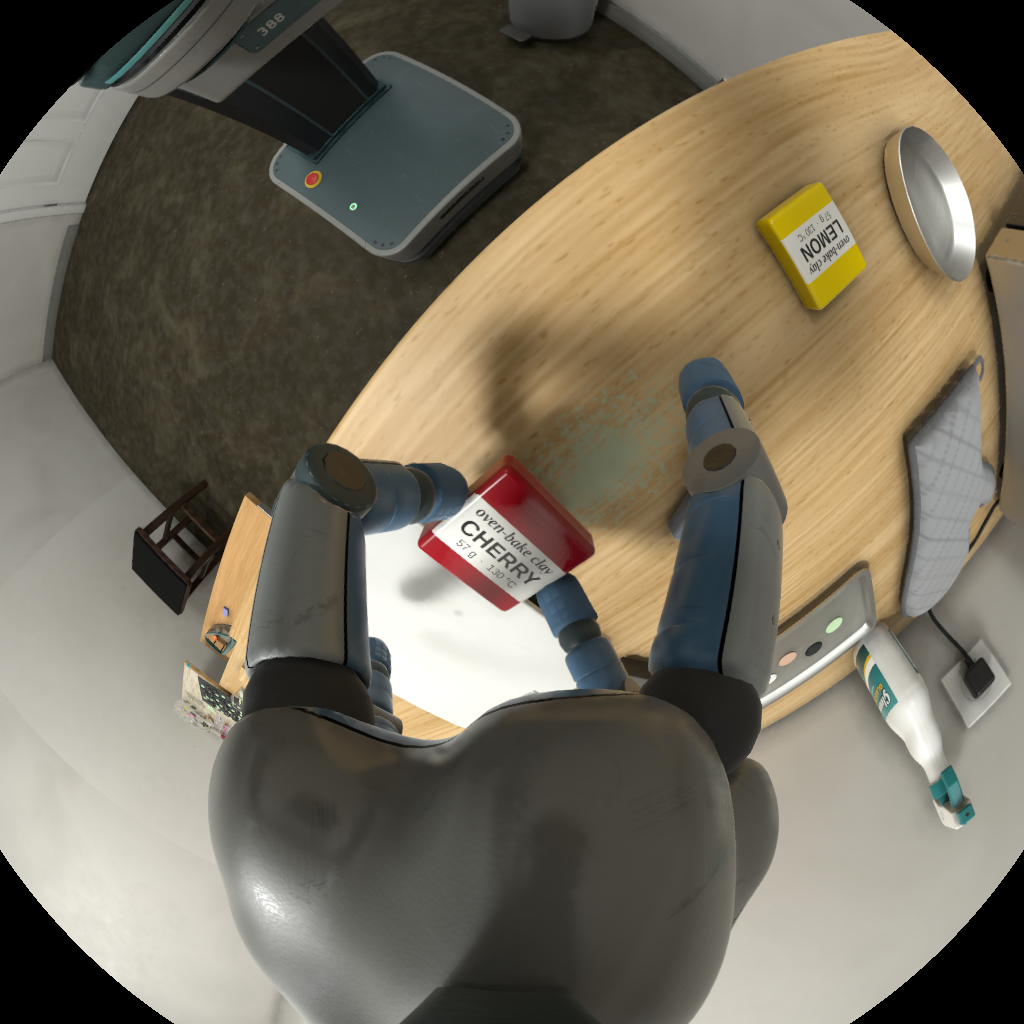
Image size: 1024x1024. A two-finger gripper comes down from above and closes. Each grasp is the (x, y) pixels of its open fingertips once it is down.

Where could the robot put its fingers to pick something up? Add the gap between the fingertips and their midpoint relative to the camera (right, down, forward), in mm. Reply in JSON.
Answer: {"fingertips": [[866, 188], [908, 186]], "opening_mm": 59, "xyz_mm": [233, -201, 70]}

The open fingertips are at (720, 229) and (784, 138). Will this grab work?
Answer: No

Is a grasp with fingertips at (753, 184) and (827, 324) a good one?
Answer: Yes

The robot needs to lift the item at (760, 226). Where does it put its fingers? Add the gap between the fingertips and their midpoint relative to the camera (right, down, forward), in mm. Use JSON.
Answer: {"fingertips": [[770, 183], [840, 303]], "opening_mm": 77, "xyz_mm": [157, -141, 112]}

